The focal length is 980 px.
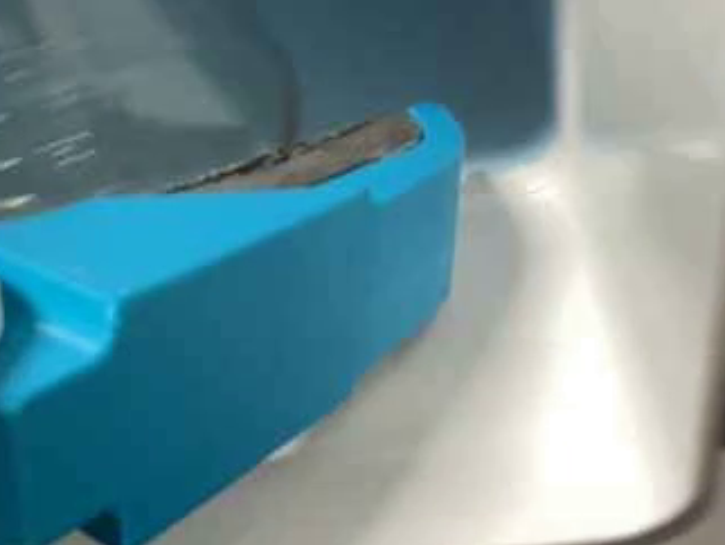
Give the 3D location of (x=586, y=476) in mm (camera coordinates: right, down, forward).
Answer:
(33, 30, 146)

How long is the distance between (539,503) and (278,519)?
0.040 metres

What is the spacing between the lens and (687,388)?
0.411ft

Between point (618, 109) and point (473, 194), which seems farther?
point (473, 194)

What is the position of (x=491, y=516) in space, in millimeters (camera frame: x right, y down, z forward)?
(19, 36, 145)

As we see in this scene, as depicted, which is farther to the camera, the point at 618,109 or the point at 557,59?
the point at 557,59

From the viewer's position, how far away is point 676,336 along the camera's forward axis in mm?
126

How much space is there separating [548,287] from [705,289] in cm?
6.2

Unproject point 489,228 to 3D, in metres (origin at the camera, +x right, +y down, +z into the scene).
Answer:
(0.024, -0.008, 0.186)

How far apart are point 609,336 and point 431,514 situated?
41 millimetres

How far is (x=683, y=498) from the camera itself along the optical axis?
0.134 metres

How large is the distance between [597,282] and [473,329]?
0.023 meters

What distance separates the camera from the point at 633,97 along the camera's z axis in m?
0.133

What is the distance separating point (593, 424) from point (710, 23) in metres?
0.073

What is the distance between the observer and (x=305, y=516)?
5.94 inches

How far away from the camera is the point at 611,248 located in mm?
159

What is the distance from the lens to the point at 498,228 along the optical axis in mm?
186

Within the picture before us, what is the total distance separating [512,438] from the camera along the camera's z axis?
0.153 m

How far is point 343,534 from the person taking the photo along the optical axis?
0.484 feet
